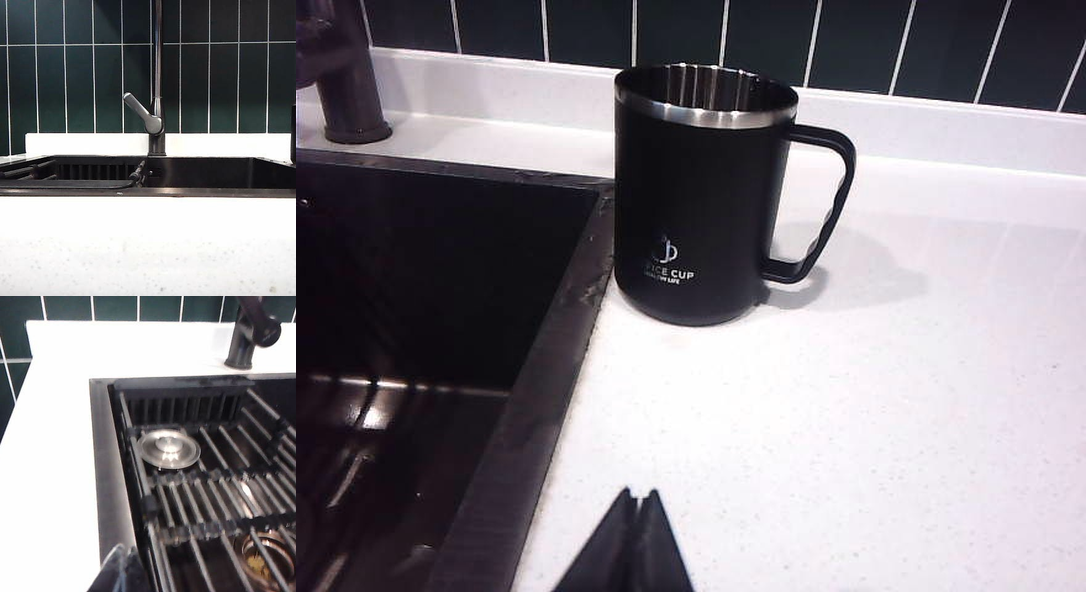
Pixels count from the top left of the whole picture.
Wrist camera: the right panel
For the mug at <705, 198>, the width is 11 cm.
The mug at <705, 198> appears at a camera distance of 25 cm.
